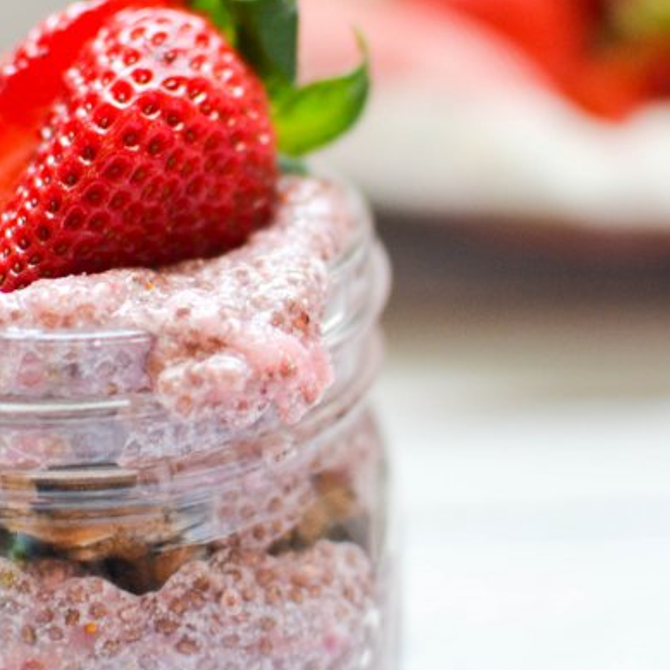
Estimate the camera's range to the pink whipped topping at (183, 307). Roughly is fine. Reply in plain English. Looks like 25 centimetres.
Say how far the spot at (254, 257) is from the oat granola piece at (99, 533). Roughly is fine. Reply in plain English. It comes to 4 centimetres.
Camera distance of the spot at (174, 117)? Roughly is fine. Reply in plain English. Looks like 26 centimetres.
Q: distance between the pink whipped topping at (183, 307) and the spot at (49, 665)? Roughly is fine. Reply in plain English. About 4 centimetres.
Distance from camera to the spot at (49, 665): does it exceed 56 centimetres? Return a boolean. false
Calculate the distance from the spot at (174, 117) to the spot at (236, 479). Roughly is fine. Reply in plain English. Somewhere around 4 centimetres.
